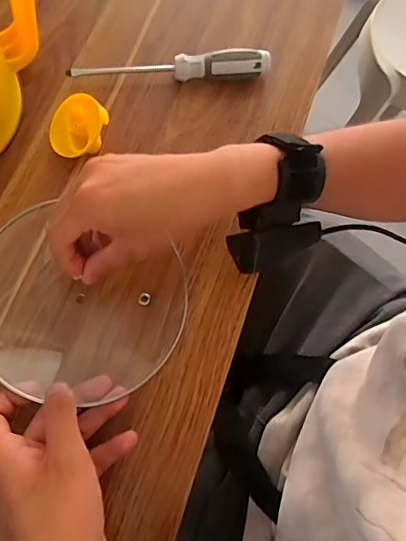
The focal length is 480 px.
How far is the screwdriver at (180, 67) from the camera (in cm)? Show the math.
Edge pixels: (66, 71), (270, 62)
Real size across the view ≈ 18.8 cm
Size in pixels = √((270 − 66)² + (71 − 62)²) = 204 px
Depth = focal length × real size ÷ size in pixels = 480 × 18.8 ÷ 204 = 44.2 cm
